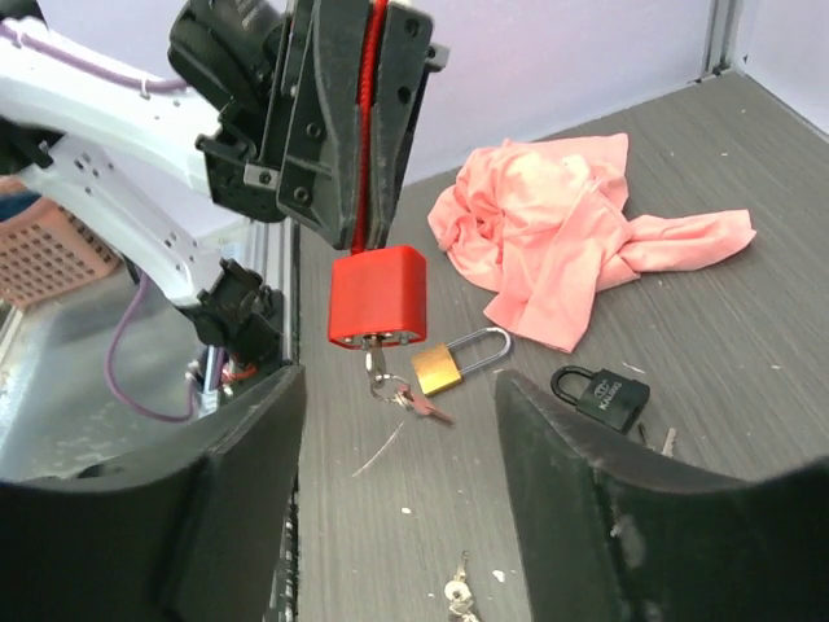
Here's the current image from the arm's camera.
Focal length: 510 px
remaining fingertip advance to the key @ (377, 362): 2.1 centimetres.
